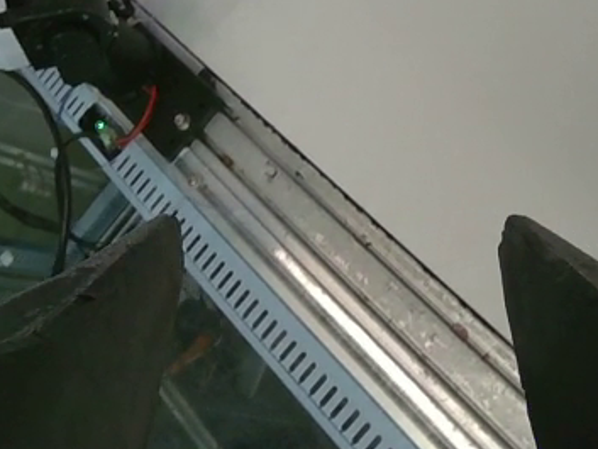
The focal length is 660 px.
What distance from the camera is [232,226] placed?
539 mm

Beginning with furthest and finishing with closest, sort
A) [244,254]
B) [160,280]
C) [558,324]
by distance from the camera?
1. [244,254]
2. [160,280]
3. [558,324]

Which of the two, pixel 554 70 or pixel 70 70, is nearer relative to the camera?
pixel 554 70

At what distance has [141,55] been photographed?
560mm

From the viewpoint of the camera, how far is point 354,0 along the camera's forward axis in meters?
0.528

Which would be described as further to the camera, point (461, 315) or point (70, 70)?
point (70, 70)

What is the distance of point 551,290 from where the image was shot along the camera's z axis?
4.39 inches

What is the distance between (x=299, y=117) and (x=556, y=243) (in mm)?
423

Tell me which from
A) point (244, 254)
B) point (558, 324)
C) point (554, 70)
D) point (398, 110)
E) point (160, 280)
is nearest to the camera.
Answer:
point (558, 324)

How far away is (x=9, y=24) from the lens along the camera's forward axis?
46.9cm

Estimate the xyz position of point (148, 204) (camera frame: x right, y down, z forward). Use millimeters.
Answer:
(-128, -19, 578)

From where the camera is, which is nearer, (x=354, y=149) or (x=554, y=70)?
(x=554, y=70)

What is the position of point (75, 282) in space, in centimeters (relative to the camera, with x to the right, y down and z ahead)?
(-3.4, 0.9, 10.6)

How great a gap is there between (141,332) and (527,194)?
1.215 ft

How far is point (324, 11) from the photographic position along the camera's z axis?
538 millimetres

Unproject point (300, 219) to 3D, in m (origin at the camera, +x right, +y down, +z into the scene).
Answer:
(0.002, -0.005, 0.513)

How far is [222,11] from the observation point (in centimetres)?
58.5

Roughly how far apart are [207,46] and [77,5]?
133 millimetres

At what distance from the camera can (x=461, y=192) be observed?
462mm

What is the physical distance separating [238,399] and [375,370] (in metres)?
0.110

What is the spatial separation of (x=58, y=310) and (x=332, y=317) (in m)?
0.401

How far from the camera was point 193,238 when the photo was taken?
1.811ft

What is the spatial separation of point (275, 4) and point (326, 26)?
0.188 feet
